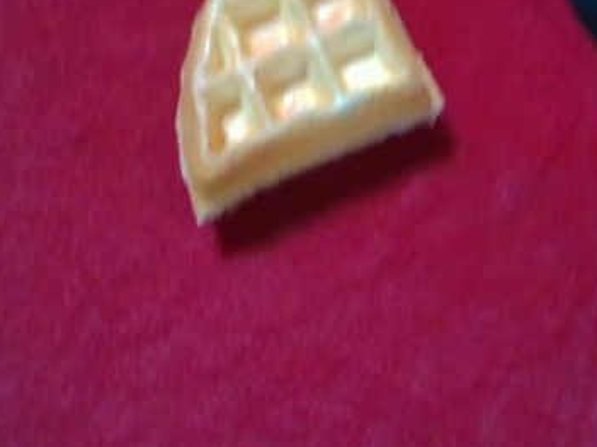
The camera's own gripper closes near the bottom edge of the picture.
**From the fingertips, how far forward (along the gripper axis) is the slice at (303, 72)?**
8.0 in

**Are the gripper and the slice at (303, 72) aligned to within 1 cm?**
No

